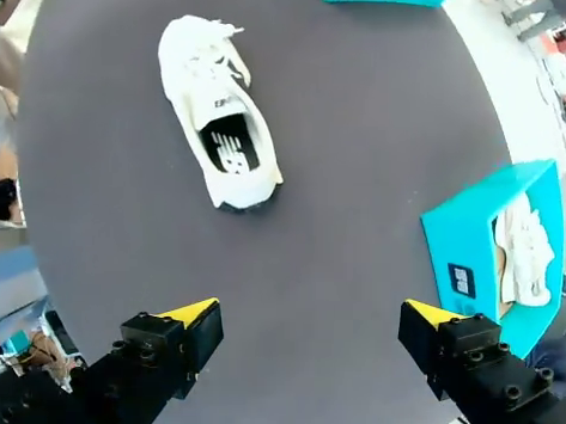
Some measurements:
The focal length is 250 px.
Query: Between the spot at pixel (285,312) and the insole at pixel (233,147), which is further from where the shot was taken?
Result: the spot at pixel (285,312)
